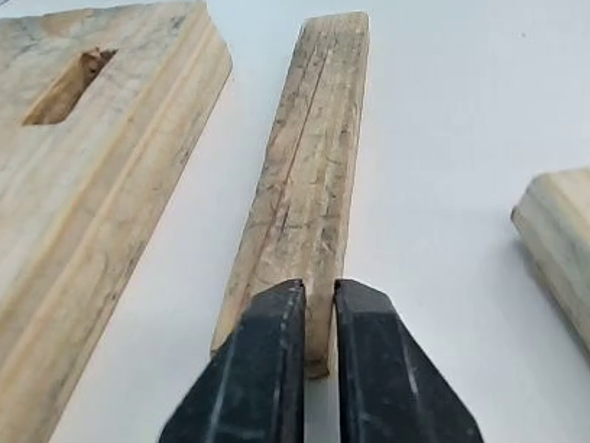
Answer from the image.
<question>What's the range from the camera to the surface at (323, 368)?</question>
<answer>9.4cm</answer>
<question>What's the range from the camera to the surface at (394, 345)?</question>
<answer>6.6cm</answer>
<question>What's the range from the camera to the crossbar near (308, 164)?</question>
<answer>13.7cm</answer>
